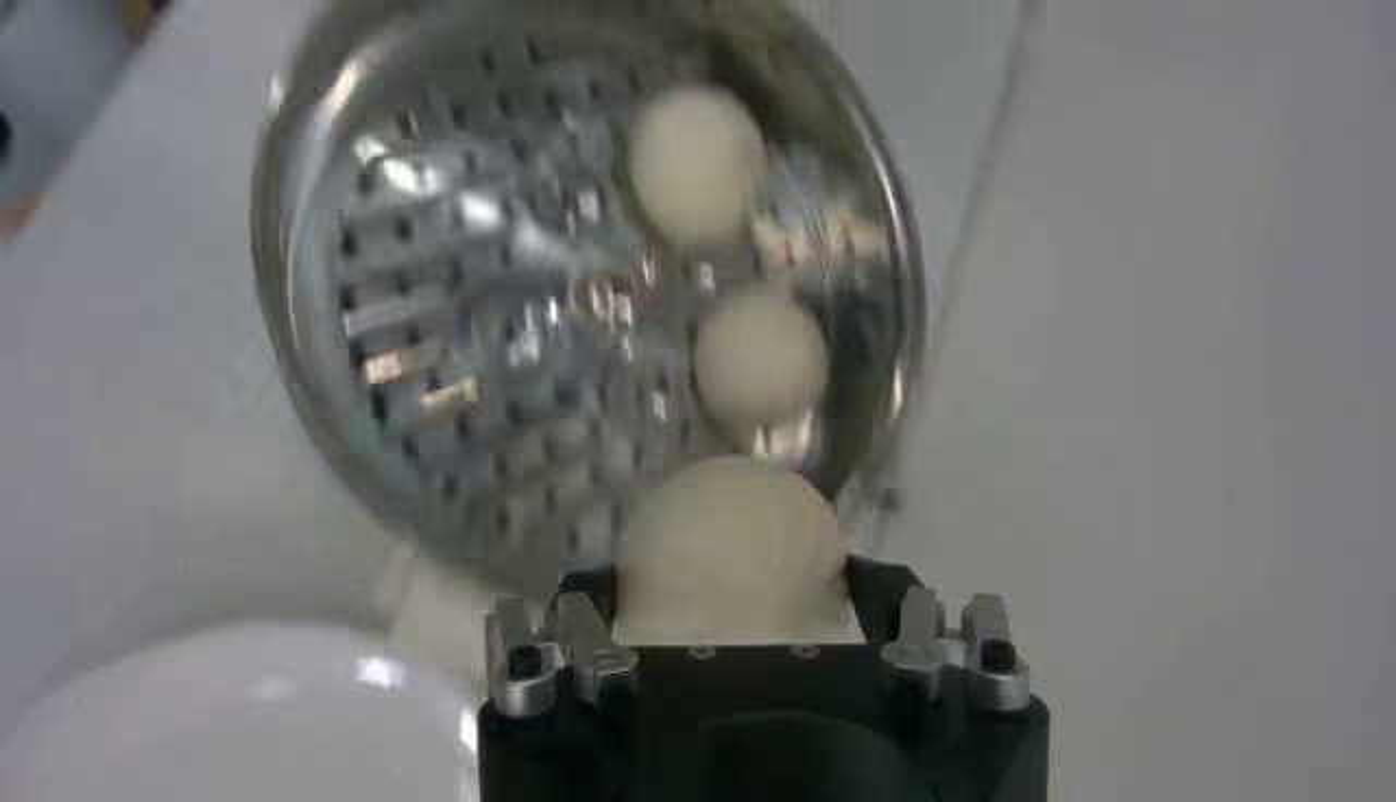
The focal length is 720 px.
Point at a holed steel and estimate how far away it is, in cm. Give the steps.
Position in the image: (524, 327)
Opposite edges: (260, 296), (923, 296)
Apparent size = 923 - 260 = 663 px
Actual size ≈ 29.3 cm
Distance = focal length * actual size / apparent size = 720 * 29.3 / 663 = 31.8 cm
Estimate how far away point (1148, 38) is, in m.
0.604
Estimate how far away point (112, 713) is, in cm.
36.8
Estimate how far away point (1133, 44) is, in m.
0.613
